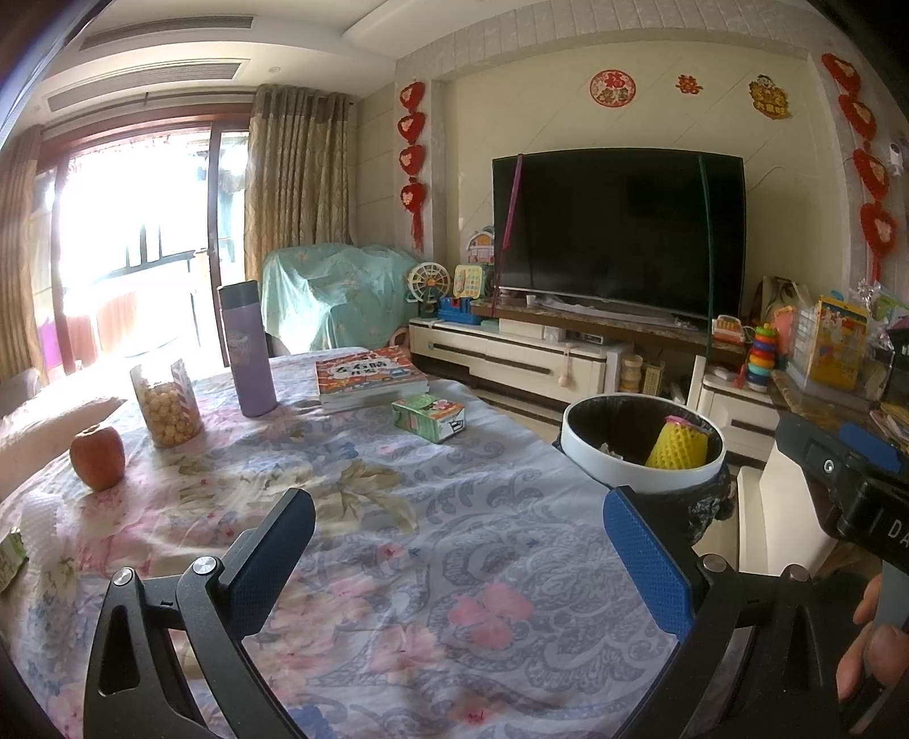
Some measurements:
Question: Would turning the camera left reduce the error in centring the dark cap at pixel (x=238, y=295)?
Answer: Yes

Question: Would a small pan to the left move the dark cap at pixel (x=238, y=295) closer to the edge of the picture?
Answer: No

